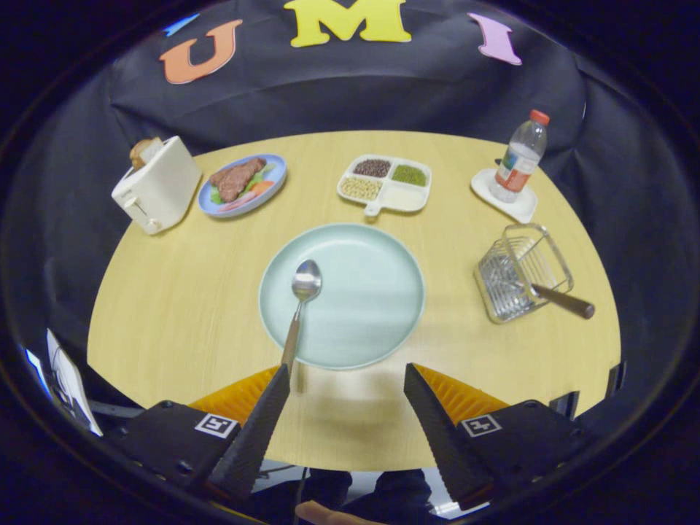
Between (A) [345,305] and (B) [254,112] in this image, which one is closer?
(A) [345,305]

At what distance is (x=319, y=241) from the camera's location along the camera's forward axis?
1.105 ft

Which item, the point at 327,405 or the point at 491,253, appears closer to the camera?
the point at 327,405

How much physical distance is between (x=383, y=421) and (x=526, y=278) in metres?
0.232

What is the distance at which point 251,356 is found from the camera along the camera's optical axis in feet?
0.843

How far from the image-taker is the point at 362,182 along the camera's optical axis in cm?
41.0

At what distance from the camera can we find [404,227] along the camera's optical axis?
0.358 metres

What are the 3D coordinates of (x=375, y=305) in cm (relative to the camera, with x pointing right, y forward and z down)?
(3.2, 28.3, 6.1)

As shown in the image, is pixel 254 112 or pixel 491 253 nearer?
pixel 491 253

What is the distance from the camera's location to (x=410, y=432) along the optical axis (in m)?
0.186

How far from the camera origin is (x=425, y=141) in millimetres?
533

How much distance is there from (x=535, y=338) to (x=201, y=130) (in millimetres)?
1053

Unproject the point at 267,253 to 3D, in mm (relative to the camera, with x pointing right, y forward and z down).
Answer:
(-129, 350, -17)

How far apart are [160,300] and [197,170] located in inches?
14.44

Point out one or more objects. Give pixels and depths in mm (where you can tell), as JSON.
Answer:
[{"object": "metal spoon", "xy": [302, 295], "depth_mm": 292}, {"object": "water bottle", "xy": [520, 154]}, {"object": "dark brown handle", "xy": [563, 301]}, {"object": "white toaster", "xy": [157, 187]}, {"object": "wire cutlery holder", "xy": [515, 281]}, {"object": "pale green plate", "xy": [378, 291], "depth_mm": 294}]

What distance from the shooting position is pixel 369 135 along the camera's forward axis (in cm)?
56.4

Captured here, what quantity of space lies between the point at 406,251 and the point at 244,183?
359mm

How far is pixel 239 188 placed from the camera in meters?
0.417
